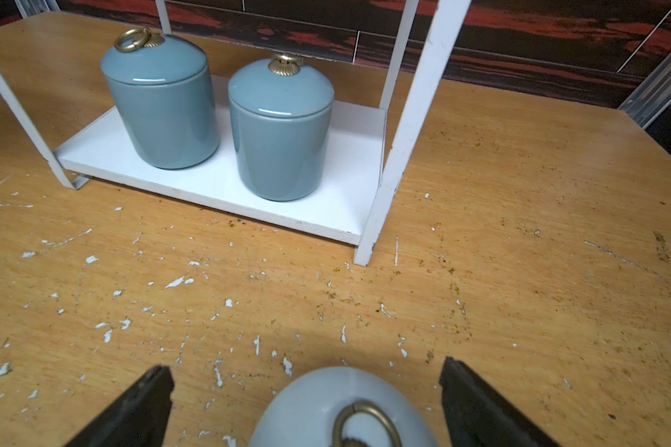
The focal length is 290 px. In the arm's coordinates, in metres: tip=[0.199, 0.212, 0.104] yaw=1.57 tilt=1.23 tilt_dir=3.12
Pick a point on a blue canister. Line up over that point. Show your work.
Blue canister: pixel (154, 67)
Spot straight below the gripper: (289, 436)
Offset right in the image ≈ -0.108 m
Offset up in the image ≈ 0.181 m
Image right, in the arm's axes = (cos(yaw), sin(yaw)) = (cos(1.57), sin(1.57)) = (0.001, 1.000)
Image up, in the arm's axes = (-sin(yaw), cos(yaw)) = (-1.000, 0.001)
Move = offset right × image right + offset up × image up = -0.108 × (0.001, 1.000) + 0.181 × (-1.000, 0.001) = (-0.181, -0.108) m
Goal = tip + move = (0.199, 0.212) + (-0.181, -0.108) = (0.018, 0.104) m
Distance to move = √((-0.181)² + (-0.108)²) = 0.211 m
Lined up before moving (within 0.02 m)? 0.211 ≥ 0.02, so no
